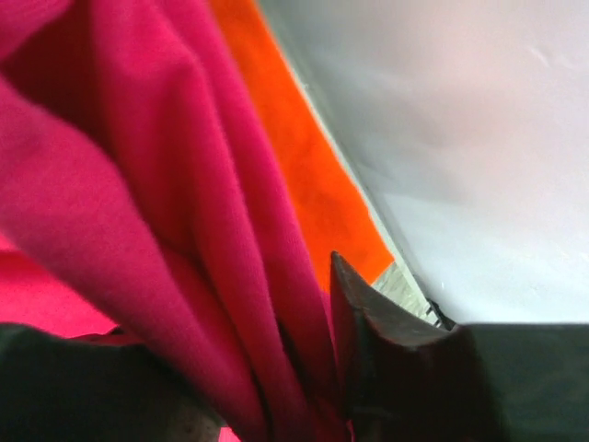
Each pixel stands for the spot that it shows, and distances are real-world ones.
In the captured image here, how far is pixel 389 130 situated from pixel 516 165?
8.4cm

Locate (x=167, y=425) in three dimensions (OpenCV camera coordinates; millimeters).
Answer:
(-25, 38, 66)

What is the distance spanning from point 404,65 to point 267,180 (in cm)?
11.2

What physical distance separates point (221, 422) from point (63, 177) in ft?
0.256

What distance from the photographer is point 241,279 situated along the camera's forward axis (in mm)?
104

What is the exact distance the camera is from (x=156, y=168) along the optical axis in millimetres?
115

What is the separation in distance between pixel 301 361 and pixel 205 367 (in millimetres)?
34

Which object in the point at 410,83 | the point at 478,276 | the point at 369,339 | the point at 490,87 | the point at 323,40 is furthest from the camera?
the point at 478,276

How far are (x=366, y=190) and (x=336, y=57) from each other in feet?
0.380

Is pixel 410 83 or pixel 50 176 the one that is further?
pixel 410 83

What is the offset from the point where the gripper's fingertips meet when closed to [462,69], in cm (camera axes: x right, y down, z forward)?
(8.0, -8.8, 1.7)

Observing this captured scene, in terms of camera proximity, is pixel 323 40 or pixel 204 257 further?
pixel 323 40

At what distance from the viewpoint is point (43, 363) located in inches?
1.44

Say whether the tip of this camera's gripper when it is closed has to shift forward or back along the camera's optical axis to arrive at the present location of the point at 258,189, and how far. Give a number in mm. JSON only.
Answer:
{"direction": "back", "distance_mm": 22}

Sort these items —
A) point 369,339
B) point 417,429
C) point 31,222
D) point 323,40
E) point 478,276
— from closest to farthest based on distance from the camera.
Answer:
point 417,429, point 369,339, point 31,222, point 323,40, point 478,276

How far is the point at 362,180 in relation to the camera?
30.2 centimetres

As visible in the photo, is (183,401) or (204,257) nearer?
(183,401)

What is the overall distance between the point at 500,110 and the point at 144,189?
15.9 cm

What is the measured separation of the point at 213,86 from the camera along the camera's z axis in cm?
12.9

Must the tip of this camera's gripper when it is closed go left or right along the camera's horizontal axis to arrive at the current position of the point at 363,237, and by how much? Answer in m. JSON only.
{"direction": "right", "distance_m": 0.043}

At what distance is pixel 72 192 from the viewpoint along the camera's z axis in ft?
0.316

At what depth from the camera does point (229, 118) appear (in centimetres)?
13.1

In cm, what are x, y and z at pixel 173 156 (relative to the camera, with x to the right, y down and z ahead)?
(-4.1, -2.0, 11.5)

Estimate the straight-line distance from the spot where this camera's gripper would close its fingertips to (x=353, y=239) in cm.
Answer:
8.2

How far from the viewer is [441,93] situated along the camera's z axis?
0.187 meters

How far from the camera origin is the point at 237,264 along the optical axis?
10.5 centimetres

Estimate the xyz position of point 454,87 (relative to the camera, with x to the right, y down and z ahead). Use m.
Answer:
(0.076, -0.065, 0.178)
